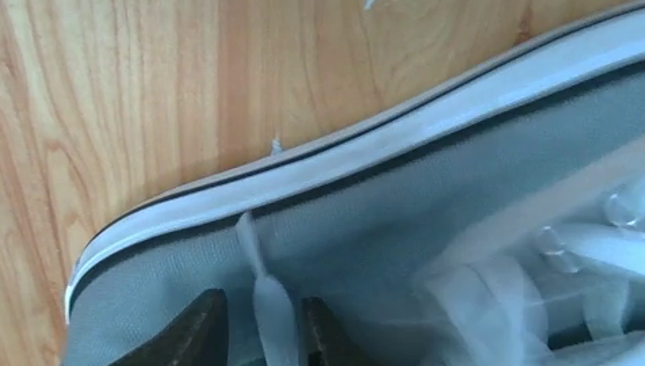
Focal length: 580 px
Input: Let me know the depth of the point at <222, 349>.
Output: Around 134 millimeters.
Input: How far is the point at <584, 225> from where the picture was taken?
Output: Its depth is about 132 millimeters.
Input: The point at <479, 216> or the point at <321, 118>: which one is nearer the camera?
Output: It looks like the point at <479, 216> is nearer.
